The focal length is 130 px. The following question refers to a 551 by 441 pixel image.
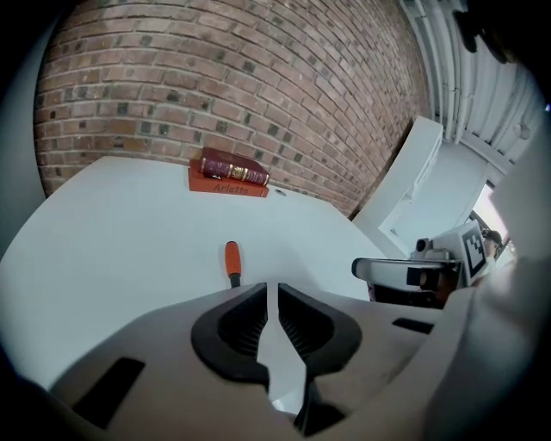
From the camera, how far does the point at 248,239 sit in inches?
10.56

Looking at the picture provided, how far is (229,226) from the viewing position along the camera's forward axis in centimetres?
27.4

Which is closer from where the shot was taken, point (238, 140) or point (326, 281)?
point (326, 281)

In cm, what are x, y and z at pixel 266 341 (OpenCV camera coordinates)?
(-1.0, 15.3, 12.9)

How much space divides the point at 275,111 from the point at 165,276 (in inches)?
23.64

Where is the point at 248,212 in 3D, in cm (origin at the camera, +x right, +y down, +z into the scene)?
(-7.0, -2.3, 34.8)

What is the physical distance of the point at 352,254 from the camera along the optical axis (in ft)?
1.368

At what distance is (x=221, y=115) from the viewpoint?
36.5 cm

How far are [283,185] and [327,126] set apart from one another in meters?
0.387

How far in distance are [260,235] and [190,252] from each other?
15.0cm

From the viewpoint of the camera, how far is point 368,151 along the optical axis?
2.541 ft

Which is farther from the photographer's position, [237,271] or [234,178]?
[234,178]

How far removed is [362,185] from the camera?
1024mm

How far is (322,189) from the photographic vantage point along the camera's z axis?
2.750 feet

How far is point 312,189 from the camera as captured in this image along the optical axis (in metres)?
0.791

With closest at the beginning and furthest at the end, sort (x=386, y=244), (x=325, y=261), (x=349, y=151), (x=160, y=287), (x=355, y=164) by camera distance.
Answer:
1. (x=160, y=287)
2. (x=325, y=261)
3. (x=349, y=151)
4. (x=355, y=164)
5. (x=386, y=244)

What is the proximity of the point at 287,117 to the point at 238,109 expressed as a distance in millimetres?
203

